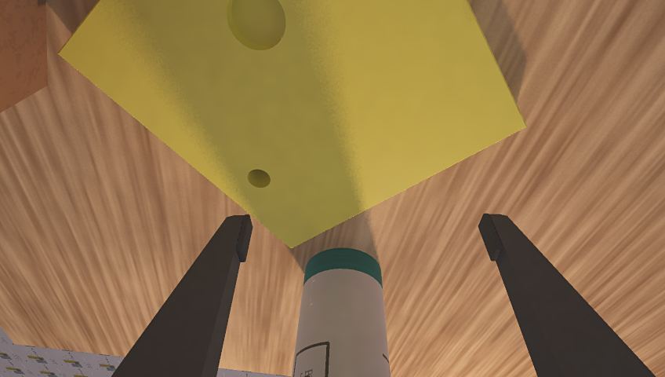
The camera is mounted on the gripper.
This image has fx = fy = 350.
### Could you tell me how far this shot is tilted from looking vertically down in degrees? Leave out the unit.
39

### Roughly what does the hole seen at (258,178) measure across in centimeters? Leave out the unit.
1.0

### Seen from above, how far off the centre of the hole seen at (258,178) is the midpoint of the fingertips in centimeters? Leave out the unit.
4.6

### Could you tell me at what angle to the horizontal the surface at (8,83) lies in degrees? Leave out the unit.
90

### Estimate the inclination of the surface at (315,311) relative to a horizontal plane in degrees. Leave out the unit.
90

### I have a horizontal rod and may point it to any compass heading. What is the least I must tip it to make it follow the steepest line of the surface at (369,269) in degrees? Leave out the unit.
90

